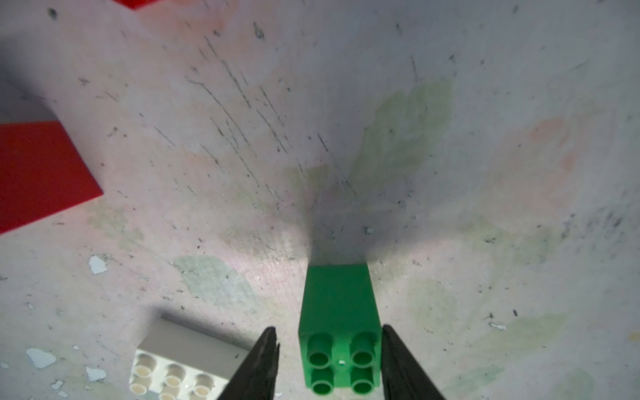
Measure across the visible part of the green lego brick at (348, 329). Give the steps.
Physical span ≈ 3.1 cm
Endpoints: (298, 329), (381, 329)
Apparent span = 381 - 298 = 83 px
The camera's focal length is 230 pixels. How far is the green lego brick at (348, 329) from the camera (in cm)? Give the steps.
Distance from the camera = focal length × physical span / apparent span = 230 × 3.1 / 83 = 8.6 cm
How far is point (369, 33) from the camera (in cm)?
8.3
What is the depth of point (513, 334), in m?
0.13
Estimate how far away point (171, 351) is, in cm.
12.5
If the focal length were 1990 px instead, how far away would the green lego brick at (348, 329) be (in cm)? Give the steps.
Distance from the camera = focal length × physical span / apparent span = 1990 × 3.1 / 83 = 74.3 cm
